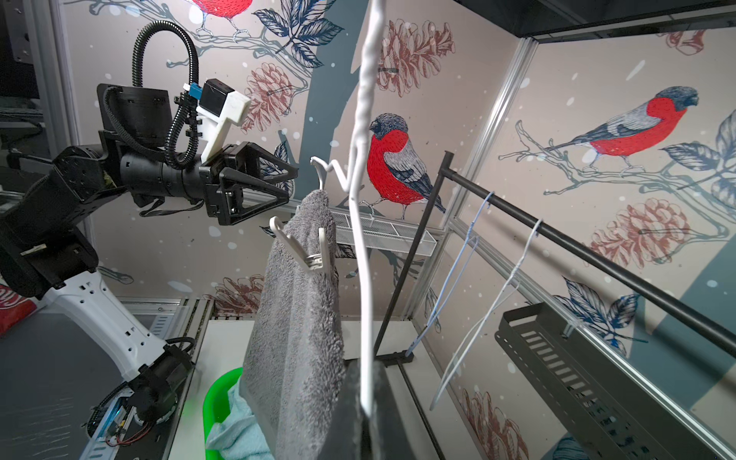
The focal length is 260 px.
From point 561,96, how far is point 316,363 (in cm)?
81.0

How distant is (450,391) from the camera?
0.824m

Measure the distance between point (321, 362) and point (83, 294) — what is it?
1.735 ft

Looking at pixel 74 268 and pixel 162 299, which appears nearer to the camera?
pixel 74 268

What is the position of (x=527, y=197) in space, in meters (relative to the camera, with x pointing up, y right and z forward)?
(0.074, 0.437, 0.698)

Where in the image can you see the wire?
[364, 239]

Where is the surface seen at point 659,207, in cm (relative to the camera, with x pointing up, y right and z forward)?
(3.3, 53.6, 47.0)

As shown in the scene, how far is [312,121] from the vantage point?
683mm

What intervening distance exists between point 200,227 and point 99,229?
0.225 m

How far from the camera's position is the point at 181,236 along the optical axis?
0.718m

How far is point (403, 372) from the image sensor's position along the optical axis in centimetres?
79.5

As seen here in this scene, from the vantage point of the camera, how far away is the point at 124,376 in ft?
1.516

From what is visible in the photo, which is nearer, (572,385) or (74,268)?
(74,268)

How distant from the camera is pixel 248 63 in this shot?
0.594 m

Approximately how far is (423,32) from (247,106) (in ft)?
1.831

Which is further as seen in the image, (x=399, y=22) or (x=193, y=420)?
(x=399, y=22)

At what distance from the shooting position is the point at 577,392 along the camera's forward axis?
1.532 ft

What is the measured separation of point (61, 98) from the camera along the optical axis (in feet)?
1.722
